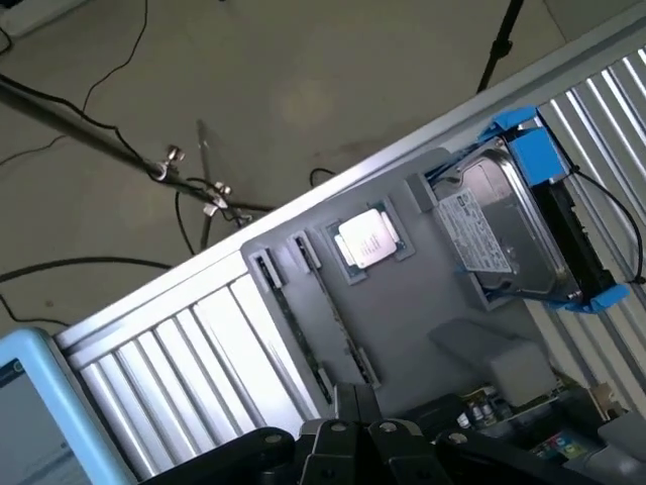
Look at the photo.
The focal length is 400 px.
> Looking at this photo, what's the depth of the processor at (368, 241)?
Its depth is about 34.0 centimetres.
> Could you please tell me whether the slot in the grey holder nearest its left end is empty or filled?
It is filled, with a thin, dark stick-like part standing in it.
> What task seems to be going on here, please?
It looks like a robot is being set up to handle or assemble computer parts.
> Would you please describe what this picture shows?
A grey holder with computer parts sits on a ribbed metal surface, seen from above a black gripper, with cables and a metal pole on the floor beyond.
